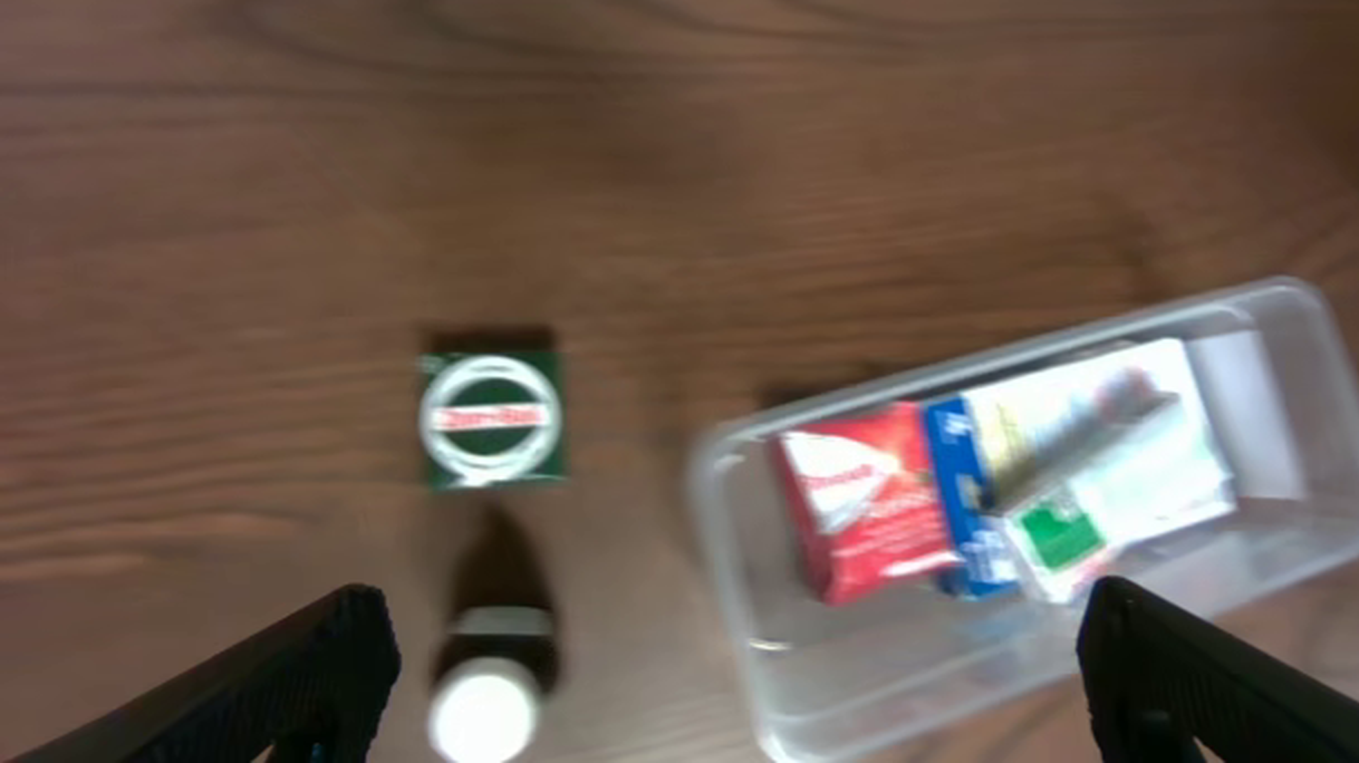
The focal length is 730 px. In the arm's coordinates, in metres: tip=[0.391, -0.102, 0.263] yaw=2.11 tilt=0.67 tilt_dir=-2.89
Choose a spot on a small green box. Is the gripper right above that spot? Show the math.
Small green box: pixel (494, 407)
Where the gripper would land: (594, 526)
Offset right in the picture ~ -0.049 m
Offset up in the picture ~ 0.054 m
Picture right, in the arm's axes = (cos(yaw), sin(yaw)) = (cos(2.11), sin(2.11)) = (-0.513, 0.858)
Picture up, in the arm's axes = (-sin(yaw), cos(yaw)) = (-0.858, -0.513)
Move = offset right * picture right + offset up * picture up = -0.049 * (-0.513, 0.858) + 0.054 * (-0.858, -0.513) = (-0.021, -0.070) m
Goal = tip + move = (0.391, -0.102) + (-0.021, -0.070) = (0.370, -0.172) m
Length of the move = sqrt((-0.021)**2 + (-0.070)**2) = 0.073 m
Lined up (within 0.02 m)? 0.073 >= 0.02, so no
